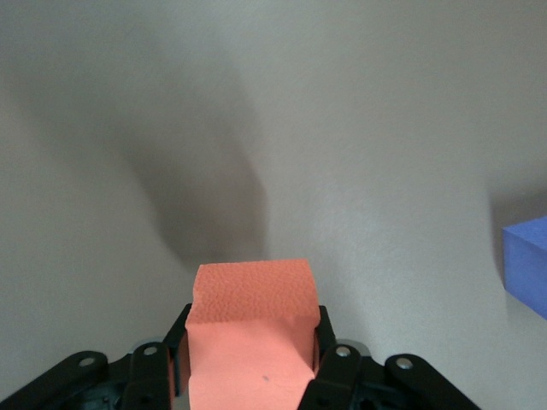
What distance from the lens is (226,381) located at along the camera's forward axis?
0.137 m

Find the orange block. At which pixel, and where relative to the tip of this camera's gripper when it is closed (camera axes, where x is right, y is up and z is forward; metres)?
[250, 333], offset (0.000, 0.012, -0.033)

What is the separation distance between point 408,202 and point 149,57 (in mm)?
206

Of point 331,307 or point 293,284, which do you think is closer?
point 293,284

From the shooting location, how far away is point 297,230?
249 millimetres

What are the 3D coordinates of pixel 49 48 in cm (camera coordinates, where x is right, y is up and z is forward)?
(-14.0, 9.9, 20.2)

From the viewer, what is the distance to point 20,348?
0.263 metres

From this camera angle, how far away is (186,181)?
23.2 centimetres

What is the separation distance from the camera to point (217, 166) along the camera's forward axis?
0.758 feet

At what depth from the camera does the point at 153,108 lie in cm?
21.7

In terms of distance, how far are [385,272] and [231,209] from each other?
133 mm

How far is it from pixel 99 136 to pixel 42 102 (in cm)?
3.9

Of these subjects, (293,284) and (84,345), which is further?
(84,345)

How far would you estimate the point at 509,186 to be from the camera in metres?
0.251

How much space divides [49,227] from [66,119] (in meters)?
0.079

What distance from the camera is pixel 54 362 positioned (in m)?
0.268

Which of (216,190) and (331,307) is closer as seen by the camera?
(216,190)

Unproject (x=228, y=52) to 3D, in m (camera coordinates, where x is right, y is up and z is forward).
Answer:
(-0.030, 0.100, 0.210)
